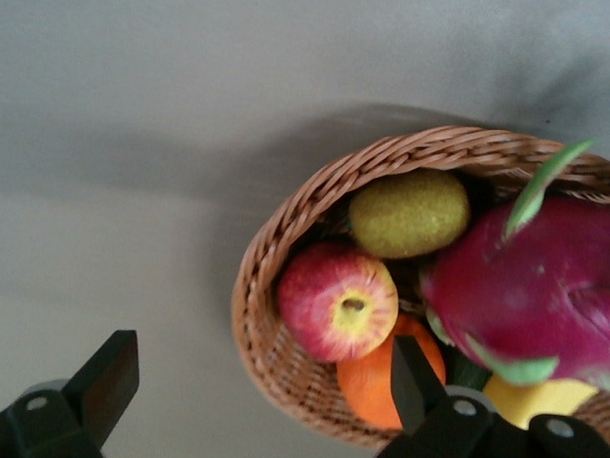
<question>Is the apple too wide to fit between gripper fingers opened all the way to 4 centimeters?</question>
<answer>yep</answer>
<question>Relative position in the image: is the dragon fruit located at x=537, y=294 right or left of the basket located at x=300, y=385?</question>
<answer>right</answer>
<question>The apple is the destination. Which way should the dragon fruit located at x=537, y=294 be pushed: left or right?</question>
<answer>left</answer>
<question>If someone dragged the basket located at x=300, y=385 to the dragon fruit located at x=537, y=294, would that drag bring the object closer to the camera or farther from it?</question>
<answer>closer</answer>
